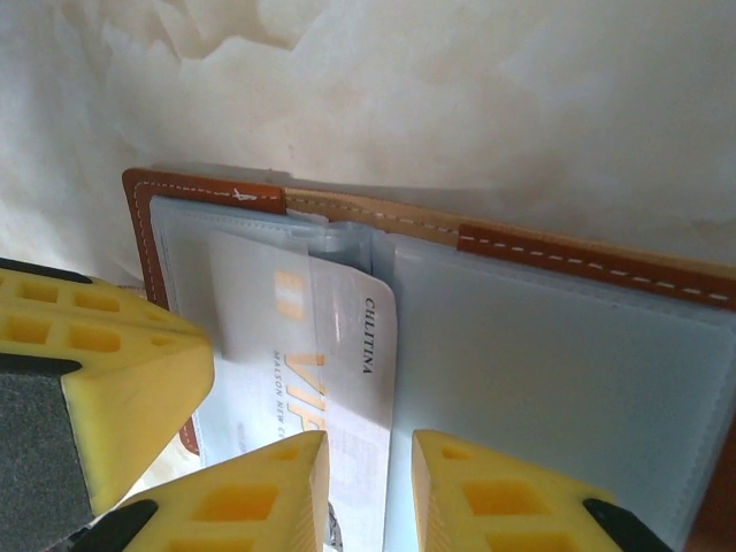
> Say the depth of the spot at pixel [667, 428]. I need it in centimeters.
7.0
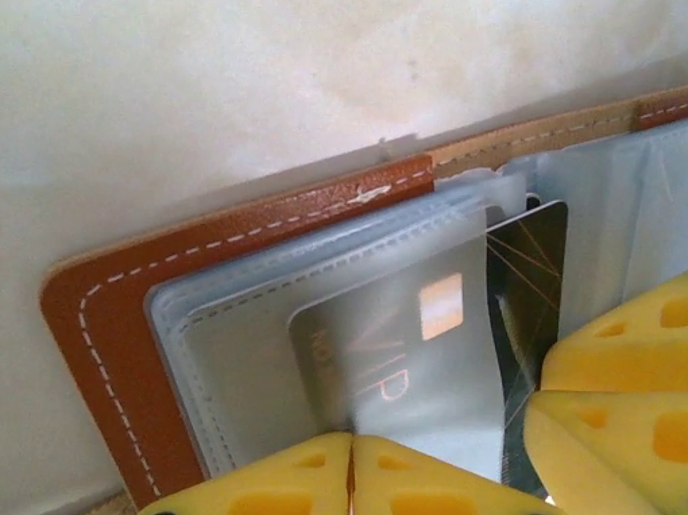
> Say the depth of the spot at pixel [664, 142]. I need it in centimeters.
10.0
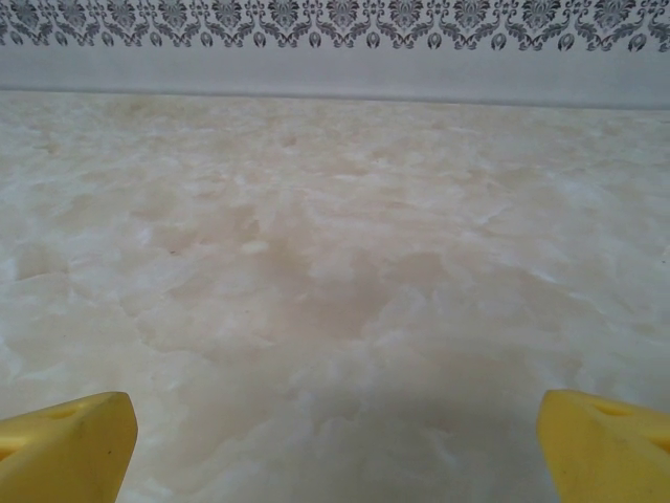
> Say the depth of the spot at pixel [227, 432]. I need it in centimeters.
18.6
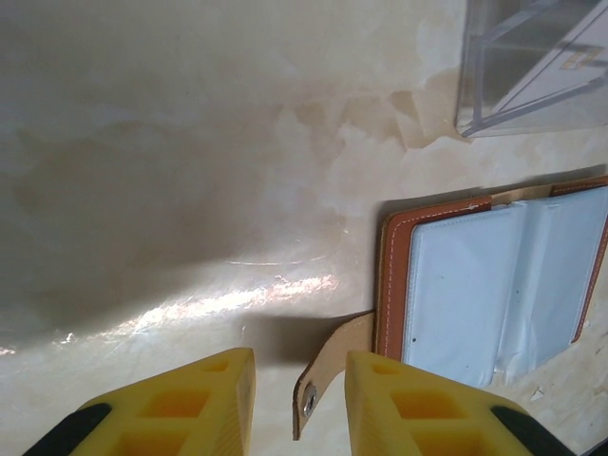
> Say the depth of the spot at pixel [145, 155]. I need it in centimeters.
9.7
